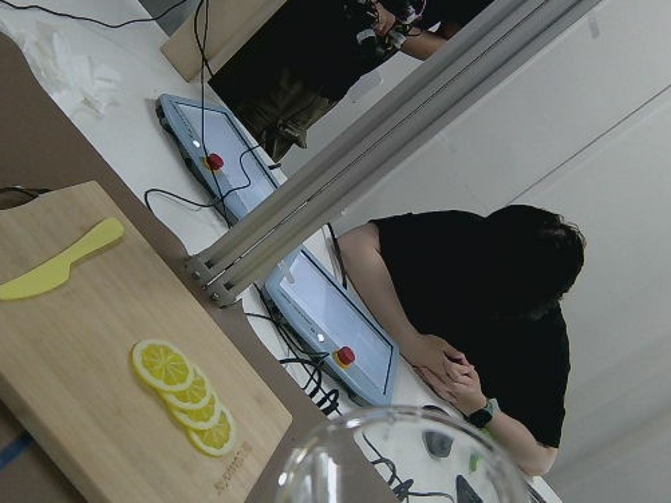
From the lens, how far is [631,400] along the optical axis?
235.5 centimetres

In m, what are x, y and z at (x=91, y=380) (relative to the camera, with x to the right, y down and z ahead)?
(-0.191, 0.101, 0.494)

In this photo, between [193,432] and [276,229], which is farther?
[276,229]

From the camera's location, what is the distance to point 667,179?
234.9 centimetres

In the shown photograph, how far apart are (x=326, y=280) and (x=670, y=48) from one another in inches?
70.79

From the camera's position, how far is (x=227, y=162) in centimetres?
113.7

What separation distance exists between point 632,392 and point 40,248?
2.33m

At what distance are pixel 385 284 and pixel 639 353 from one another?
1784mm

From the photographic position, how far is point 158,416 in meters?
0.52

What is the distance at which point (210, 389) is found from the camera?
0.58 meters

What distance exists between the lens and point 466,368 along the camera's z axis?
1284 mm

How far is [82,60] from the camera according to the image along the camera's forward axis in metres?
0.94

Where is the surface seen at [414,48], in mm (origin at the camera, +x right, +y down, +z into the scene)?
(207, -533, 1601)

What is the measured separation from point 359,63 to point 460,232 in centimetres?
56.2

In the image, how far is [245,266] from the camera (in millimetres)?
681

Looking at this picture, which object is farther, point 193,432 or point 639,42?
point 639,42

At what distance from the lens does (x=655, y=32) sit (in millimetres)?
2193

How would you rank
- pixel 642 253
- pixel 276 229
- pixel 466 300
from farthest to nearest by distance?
pixel 642 253 > pixel 466 300 > pixel 276 229

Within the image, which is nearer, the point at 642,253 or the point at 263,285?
the point at 263,285

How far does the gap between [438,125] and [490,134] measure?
1.95m

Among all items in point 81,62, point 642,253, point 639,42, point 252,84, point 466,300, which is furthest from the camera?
point 642,253

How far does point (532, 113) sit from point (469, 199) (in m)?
0.42

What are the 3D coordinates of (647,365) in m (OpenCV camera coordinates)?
(1.304, 0.478, 2.599)
